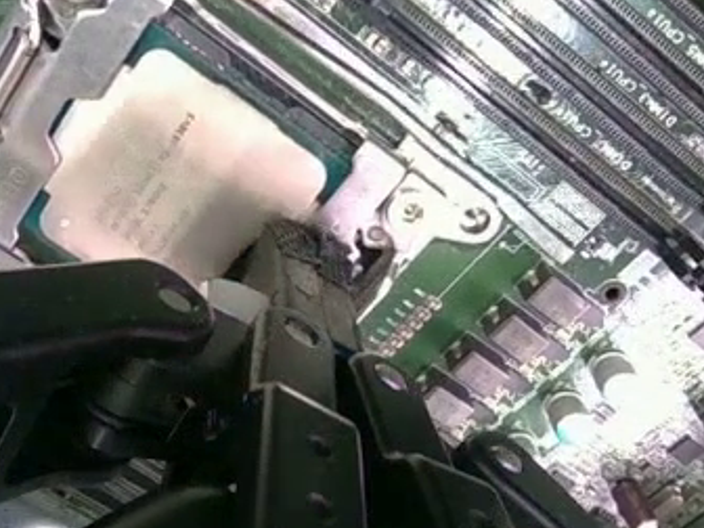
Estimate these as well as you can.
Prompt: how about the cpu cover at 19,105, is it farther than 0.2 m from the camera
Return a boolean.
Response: False

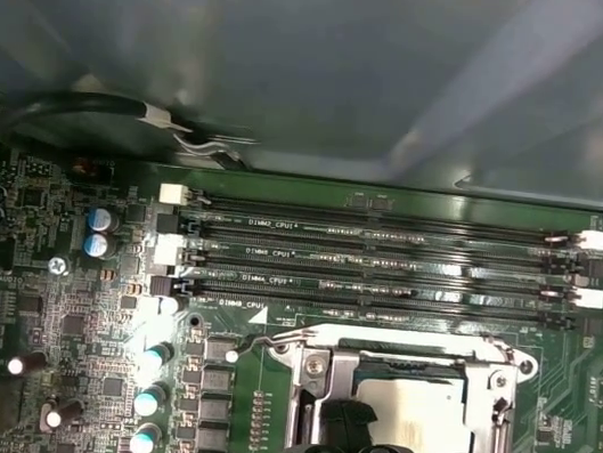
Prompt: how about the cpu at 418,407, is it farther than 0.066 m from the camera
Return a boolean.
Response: True

